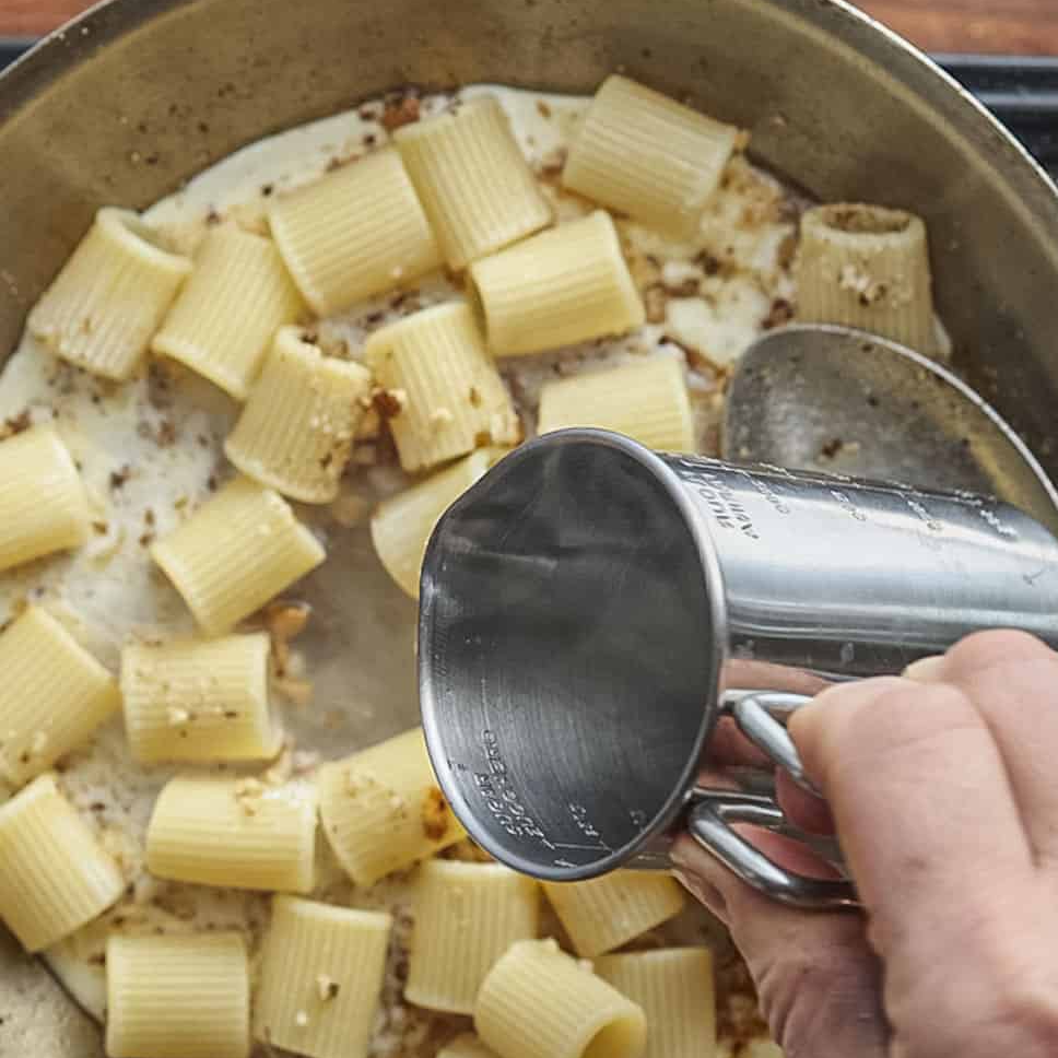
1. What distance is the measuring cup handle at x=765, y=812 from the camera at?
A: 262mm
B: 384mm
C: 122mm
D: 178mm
B
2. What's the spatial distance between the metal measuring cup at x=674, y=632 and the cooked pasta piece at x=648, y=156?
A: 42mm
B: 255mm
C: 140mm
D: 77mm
C
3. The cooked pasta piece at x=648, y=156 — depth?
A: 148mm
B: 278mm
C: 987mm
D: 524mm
D
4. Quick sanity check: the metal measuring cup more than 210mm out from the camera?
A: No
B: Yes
B
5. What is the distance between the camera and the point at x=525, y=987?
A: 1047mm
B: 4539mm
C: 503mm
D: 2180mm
C
